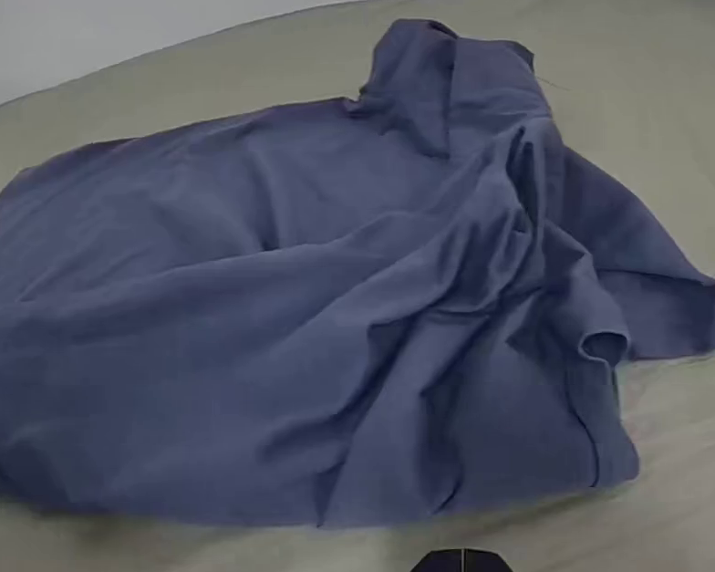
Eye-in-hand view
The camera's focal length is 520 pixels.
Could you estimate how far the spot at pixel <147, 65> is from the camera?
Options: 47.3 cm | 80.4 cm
80.4 cm
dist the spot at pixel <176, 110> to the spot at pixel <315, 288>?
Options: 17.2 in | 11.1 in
17.2 in
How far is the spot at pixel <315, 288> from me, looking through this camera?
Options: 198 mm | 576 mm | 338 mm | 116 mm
198 mm
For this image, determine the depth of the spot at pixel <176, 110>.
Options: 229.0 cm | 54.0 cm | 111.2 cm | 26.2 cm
54.0 cm
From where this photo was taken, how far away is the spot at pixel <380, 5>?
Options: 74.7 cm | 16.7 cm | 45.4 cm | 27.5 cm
74.7 cm
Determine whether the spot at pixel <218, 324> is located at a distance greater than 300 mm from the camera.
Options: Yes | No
No
